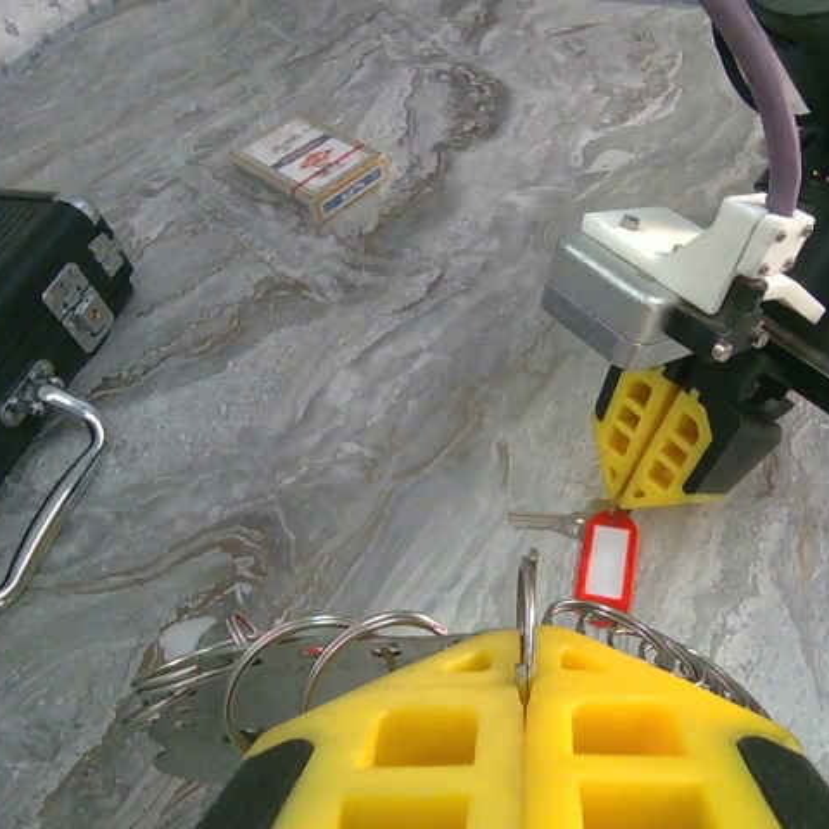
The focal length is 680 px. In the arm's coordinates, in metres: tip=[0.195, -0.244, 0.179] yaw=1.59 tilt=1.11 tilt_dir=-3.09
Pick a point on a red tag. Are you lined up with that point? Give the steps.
Red tag: pixel (608, 556)
Going straight down, the gripper lands at: (554, 825)
Error right in the image ≈ 0.025 m
Error up in the image ≈ 0.095 m
Image right, in the arm's axes = (cos(yaw), sin(yaw)) = (cos(1.59), sin(1.59)) = (-0.019, 1.000)
Image up, in the arm's axes = (-sin(yaw), cos(yaw)) = (-1.000, -0.019)
Move = error right * image right + error up * image up = 0.025 * (-0.019, 1.000) + 0.095 * (-1.000, -0.019) = (-0.095, 0.023) m
Goal = tip + move = (0.195, -0.244) + (-0.095, 0.023) = (0.100, -0.221) m
Length of the move = sqrt((-0.095)^2 + 0.023^2) = 0.098 m
Lined up (within 0.02 m)? 0.098 >= 0.02, so no
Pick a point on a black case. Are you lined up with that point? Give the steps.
Black case: pixel (40, 268)
Going straight down, the gripper lands at: (554, 825)
Error right in the image ≈ -0.231 m
Error up in the image ≈ 0.215 m
Image right, in the arm's axes = (cos(yaw), sin(yaw)) = (cos(1.59), sin(1.59)) = (-0.019, 1.000)
Image up, in the arm's axes = (-sin(yaw), cos(yaw)) = (-1.000, -0.019)
Move = error right * image right + error up * image up = -0.231 * (-0.019, 1.000) + 0.215 * (-1.000, -0.019) = (-0.211, -0.235) m
Goal = tip + move = (0.195, -0.244) + (-0.211, -0.235) = (-0.016, -0.479) m
Length of the move = sqrt((-0.211)^2 + (-0.235)^2) = 0.316 m
Lined up (within 0.02 m)? 0.316 >= 0.02, so no
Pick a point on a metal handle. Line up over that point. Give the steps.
Metal handle: pixel (50, 517)
Going straight down, the gripper lands at: (554, 825)
Error right in the image ≈ -0.214 m
Error up in the image ≈ 0.112 m
Image right, in the arm's axes = (cos(yaw), sin(yaw)) = (cos(1.59), sin(1.59)) = (-0.019, 1.000)
Image up, in the arm's axes = (-sin(yaw), cos(yaw)) = (-1.000, -0.019)
Move = error right * image right + error up * image up = -0.214 * (-0.019, 1.000) + 0.112 * (-1.000, -0.019) = (-0.108, -0.216) m
Goal = tip + move = (0.195, -0.244) + (-0.108, -0.216) = (0.087, -0.460) m
Length of the move = sqrt((-0.108)^2 + (-0.216)^2) = 0.241 m
Lined up before moving (within 0.02 m)? 0.241 >= 0.02, so no
